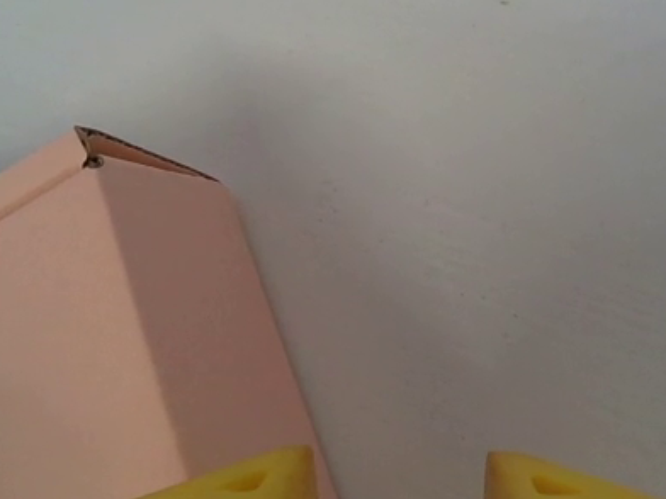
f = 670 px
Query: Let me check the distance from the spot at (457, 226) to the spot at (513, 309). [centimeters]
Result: 1.9 cm
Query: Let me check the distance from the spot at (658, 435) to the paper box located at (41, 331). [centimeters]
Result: 10.2 cm
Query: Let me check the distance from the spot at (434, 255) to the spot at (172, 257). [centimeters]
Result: 4.7 cm
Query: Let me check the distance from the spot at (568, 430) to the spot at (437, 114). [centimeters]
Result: 6.2 cm
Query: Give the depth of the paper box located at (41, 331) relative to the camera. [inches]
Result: 4.5 in
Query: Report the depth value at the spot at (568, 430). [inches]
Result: 4.3 in
